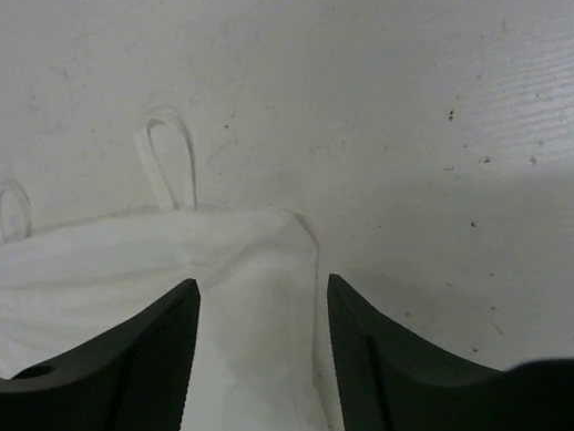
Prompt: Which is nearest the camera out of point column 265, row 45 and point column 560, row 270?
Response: Point column 560, row 270

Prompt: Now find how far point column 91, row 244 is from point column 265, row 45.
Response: 16.6 cm

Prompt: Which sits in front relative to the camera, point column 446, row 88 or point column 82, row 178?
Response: Point column 446, row 88

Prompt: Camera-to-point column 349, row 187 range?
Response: 18.0 cm

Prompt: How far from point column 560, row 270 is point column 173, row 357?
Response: 12.6 cm

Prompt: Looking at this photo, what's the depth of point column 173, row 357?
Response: 10.9 cm

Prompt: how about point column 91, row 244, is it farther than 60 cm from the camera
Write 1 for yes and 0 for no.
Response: 0

